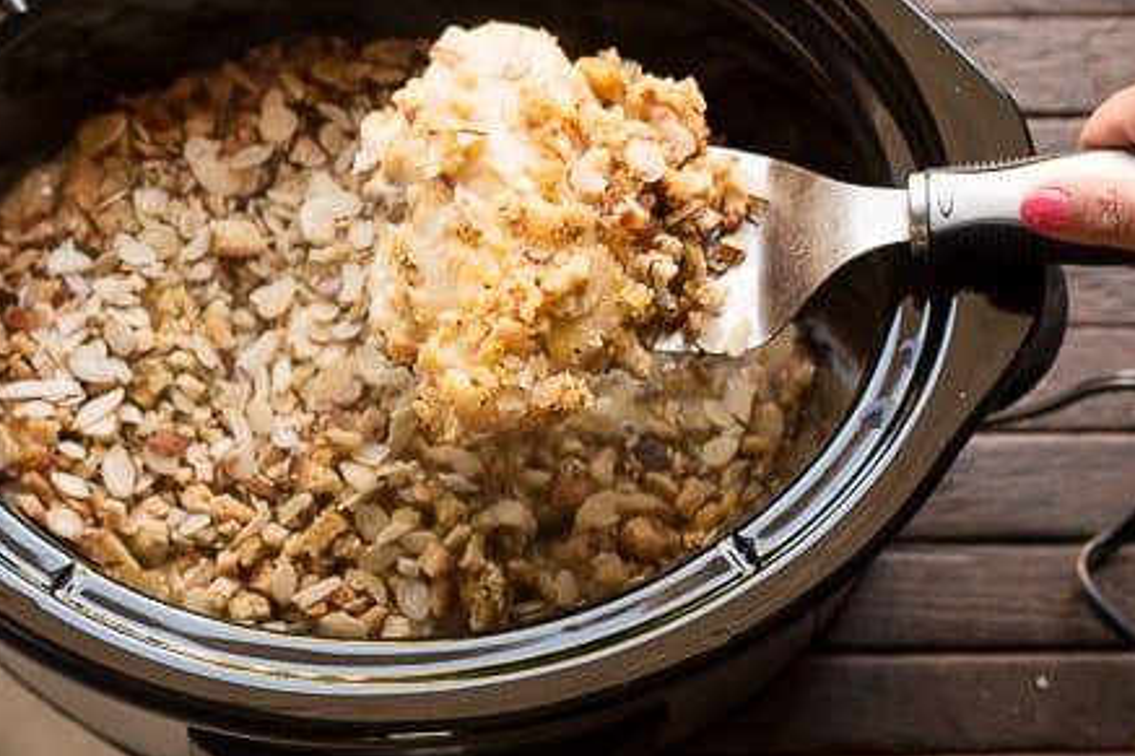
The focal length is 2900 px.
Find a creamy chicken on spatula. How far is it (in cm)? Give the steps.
Position in the image: (541, 224)
Endpoints: (453, 437), (614, 53)
Size in pixels = √((614 − 453)² + (437 − 53)²) = 416 px
Actual size ≈ 10.6 cm
Distance = focal length × actual size / size in pixels = 2900 × 10.6 / 416 = 73.9 cm
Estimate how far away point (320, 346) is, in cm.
80.9
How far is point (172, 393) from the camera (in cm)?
80.6
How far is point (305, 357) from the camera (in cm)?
80.7
